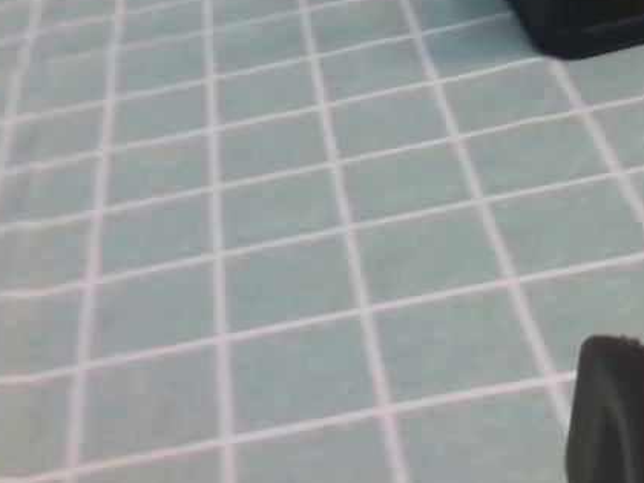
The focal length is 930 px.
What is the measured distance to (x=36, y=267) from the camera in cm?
38.3

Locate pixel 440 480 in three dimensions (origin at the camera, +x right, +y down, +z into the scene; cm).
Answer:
(3.4, 6.8, 26.9)

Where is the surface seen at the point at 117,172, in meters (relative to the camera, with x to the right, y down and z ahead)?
(-0.094, -0.032, 0.421)

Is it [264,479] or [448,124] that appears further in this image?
[448,124]

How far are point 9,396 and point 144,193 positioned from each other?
11.1 centimetres

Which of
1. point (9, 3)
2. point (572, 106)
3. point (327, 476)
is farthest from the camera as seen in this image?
point (9, 3)

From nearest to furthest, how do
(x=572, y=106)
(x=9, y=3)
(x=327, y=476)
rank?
(x=327, y=476)
(x=572, y=106)
(x=9, y=3)

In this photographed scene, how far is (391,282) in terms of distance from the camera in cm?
33.0

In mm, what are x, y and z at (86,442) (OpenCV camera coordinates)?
(-78, 67, 311)

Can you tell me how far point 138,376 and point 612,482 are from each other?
0.805ft

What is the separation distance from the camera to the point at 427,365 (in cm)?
30.0

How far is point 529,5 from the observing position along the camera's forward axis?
411 millimetres

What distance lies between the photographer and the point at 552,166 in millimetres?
354

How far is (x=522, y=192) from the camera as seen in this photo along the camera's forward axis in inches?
13.66

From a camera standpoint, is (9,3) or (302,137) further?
(9,3)

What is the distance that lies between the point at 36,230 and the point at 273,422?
6.41 inches

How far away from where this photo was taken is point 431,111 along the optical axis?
0.399m

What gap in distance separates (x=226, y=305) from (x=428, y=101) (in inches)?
5.24

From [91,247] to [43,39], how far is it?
0.205 m

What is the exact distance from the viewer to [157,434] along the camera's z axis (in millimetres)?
306

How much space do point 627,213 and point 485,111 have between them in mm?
86

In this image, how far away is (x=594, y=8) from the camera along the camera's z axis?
15.40 inches

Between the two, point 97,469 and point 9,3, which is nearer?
point 97,469
